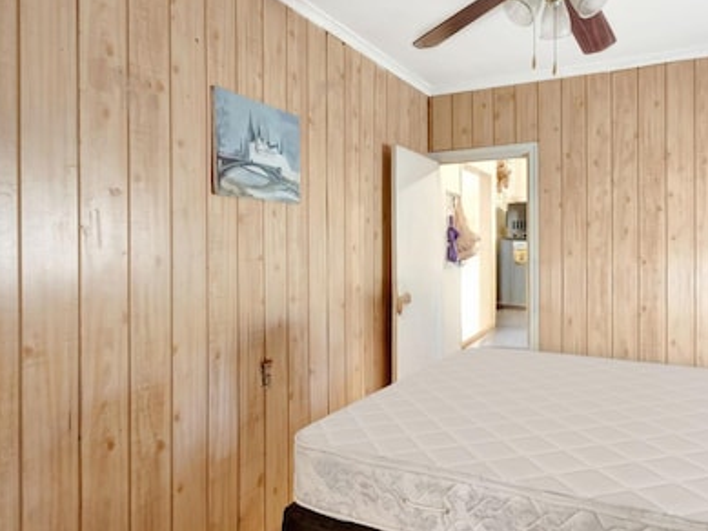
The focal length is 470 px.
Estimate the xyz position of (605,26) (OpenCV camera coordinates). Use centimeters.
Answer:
(96, -92, 161)

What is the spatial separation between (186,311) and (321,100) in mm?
1252

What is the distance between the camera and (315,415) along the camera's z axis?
8.20 feet

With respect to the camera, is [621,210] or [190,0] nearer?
[190,0]

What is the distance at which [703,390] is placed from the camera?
1.49 metres

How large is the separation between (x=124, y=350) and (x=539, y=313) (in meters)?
2.44

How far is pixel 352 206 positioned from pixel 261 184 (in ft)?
2.42

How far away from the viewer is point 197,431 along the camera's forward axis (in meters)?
1.90

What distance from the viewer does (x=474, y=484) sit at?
41.1 inches

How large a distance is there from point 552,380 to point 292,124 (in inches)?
62.7

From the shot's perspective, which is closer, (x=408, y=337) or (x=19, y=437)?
(x=19, y=437)

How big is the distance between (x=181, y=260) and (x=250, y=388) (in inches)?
25.1

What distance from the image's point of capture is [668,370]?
5.74 ft

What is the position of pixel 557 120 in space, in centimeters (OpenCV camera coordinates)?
(139, -98, 294)

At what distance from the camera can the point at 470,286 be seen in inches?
216

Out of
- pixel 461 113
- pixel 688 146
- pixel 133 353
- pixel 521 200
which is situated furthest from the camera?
pixel 521 200

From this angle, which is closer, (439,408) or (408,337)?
(439,408)

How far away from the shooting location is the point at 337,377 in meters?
2.66

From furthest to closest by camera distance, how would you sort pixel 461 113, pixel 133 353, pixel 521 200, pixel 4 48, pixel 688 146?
pixel 521 200 > pixel 461 113 > pixel 688 146 > pixel 133 353 > pixel 4 48

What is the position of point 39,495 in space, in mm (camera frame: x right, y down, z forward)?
(-831, 617, 1481)

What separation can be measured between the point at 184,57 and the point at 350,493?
1.56m

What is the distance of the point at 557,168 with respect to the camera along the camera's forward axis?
9.73 feet

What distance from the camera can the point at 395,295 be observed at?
2.93m
